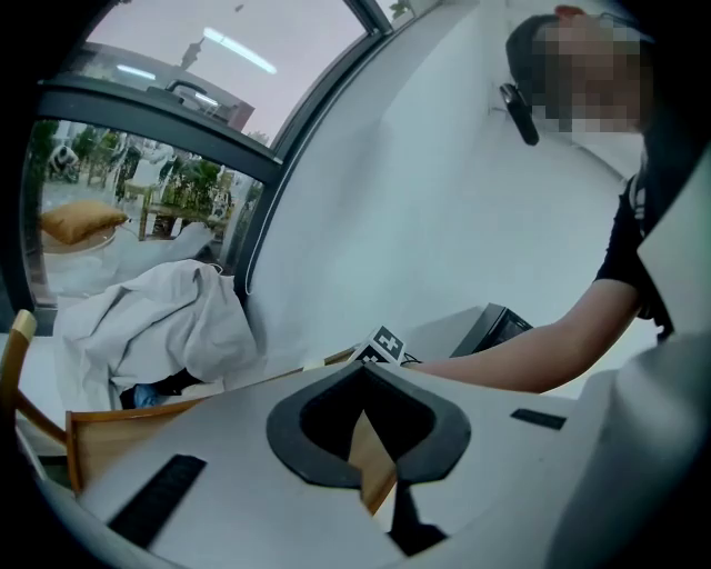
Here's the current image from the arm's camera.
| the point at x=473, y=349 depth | 77.2 cm |
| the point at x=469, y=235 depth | 106.5 cm |
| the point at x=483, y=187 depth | 98.4 cm |
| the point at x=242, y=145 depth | 34.0 cm |
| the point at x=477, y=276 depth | 105.2 cm |
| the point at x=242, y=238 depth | 57.7 cm |
